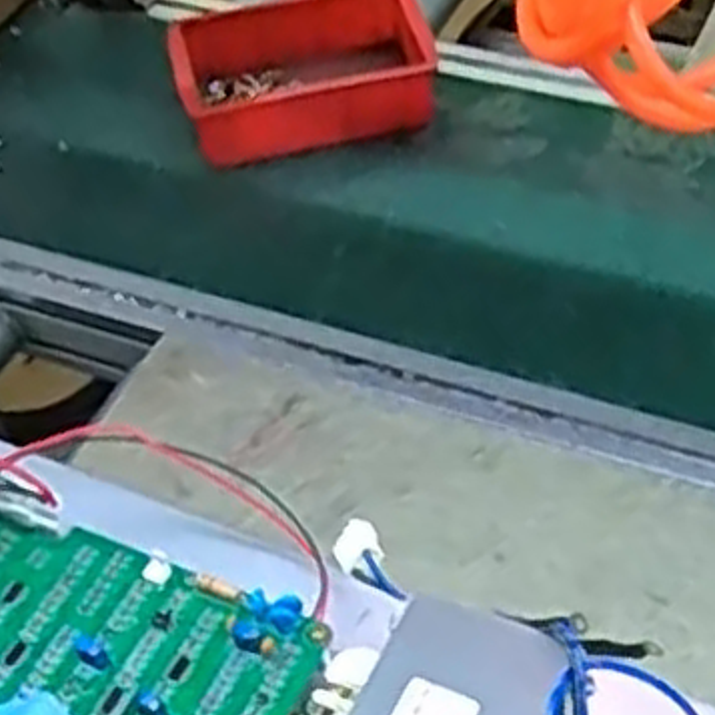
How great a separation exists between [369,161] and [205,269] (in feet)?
0.523

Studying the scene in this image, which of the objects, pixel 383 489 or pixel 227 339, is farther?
pixel 227 339

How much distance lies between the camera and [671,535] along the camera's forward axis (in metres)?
0.763

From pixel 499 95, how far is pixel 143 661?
0.694m

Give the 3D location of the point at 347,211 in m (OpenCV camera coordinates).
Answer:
(-0.007, -0.108, 0.979)

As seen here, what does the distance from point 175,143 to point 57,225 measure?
4.41 inches

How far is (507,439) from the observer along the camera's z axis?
829 millimetres

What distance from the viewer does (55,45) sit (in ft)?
3.685

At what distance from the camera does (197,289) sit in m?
0.933

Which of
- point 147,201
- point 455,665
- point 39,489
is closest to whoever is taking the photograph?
point 455,665

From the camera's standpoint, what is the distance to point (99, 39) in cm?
112.9

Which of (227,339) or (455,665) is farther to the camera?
(227,339)

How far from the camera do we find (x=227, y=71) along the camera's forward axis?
3.473 ft

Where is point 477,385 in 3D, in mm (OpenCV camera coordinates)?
(79, 19, 867)

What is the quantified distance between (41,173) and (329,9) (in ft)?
0.852

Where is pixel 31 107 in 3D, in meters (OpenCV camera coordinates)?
(-0.258, -0.197, 1.056)

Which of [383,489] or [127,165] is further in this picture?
[127,165]

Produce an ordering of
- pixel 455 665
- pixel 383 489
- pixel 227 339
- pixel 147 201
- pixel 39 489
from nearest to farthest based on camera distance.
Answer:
pixel 455 665 < pixel 39 489 < pixel 383 489 < pixel 227 339 < pixel 147 201

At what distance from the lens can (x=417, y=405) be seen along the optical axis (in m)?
0.855

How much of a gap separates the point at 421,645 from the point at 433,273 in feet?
1.886

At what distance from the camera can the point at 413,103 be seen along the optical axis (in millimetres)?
1021

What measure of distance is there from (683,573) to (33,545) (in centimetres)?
41.2

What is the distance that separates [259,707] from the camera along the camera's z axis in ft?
1.419
